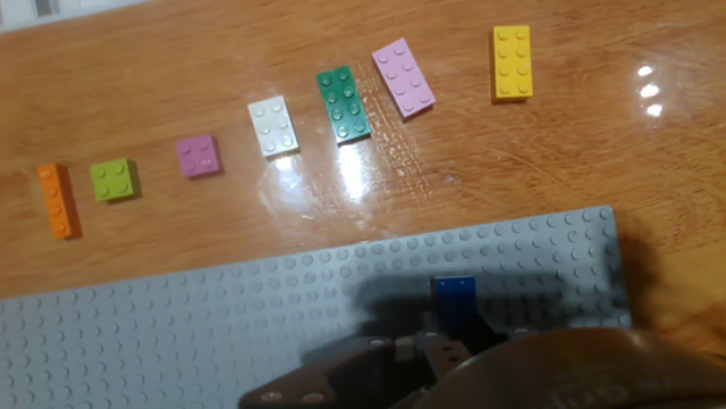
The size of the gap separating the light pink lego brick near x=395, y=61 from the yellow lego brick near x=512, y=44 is 1 in.
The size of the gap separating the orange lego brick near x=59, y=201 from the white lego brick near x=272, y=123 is 3 in.
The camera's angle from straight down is 3°.
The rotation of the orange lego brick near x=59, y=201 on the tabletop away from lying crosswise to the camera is 76°.
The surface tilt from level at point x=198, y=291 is 1°.
